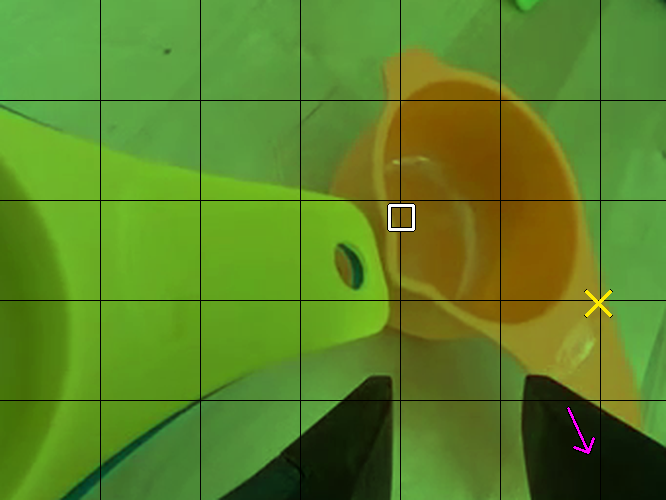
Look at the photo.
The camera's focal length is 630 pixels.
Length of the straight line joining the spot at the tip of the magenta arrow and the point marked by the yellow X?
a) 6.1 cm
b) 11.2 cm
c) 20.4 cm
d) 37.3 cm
b

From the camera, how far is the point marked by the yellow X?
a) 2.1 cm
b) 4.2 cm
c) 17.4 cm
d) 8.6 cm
c

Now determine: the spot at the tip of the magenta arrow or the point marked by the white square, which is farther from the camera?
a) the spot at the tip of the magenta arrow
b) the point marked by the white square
b

